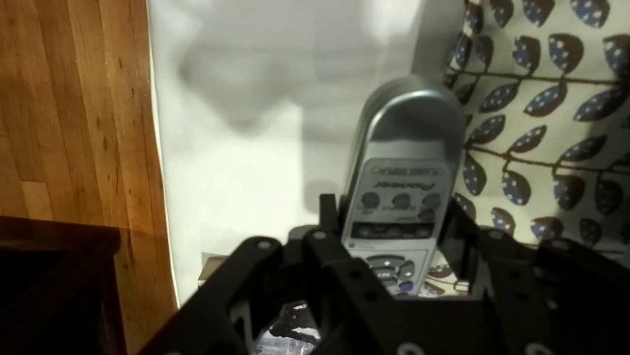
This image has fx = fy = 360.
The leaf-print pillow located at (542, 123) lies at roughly 16 cm from the camera.
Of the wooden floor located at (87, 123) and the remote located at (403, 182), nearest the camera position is the remote.
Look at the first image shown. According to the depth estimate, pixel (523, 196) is 17 cm from the camera.
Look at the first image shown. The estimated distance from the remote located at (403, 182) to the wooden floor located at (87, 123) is 93 cm.
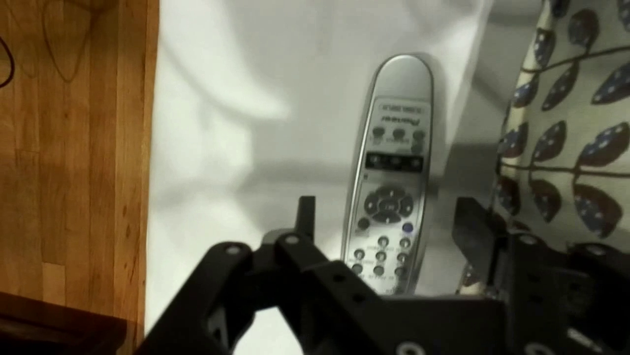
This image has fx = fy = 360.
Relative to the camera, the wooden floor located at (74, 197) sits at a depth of 87 cm.
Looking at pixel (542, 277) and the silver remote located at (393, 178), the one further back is the silver remote located at (393, 178).
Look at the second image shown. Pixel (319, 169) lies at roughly 24 cm from the camera.
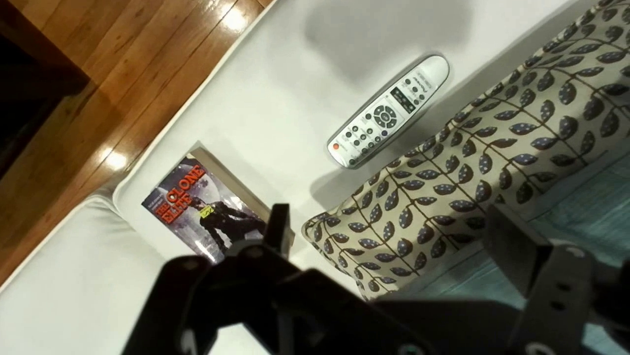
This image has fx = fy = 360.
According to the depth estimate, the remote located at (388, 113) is 42 cm from the camera.
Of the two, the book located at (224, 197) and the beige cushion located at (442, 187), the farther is the book.
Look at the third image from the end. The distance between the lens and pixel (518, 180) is 17 cm.
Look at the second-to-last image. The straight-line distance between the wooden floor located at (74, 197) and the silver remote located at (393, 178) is 90 cm.
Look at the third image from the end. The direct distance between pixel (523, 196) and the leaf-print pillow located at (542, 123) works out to 3 cm.
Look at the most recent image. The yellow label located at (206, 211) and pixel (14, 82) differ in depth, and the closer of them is the yellow label located at (206, 211).
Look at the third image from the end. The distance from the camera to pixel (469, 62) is 17 cm.
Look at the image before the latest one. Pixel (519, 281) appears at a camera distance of 9 cm.
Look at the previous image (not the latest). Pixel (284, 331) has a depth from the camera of 26 cm.
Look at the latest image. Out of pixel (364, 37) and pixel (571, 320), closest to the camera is pixel (571, 320).
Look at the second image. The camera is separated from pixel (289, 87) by 23 cm.
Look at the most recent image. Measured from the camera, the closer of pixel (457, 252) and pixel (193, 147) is pixel (457, 252).
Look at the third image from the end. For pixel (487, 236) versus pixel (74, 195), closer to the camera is pixel (487, 236).
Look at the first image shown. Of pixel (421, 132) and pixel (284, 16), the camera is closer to pixel (421, 132).
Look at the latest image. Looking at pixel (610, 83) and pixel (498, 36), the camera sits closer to pixel (610, 83).
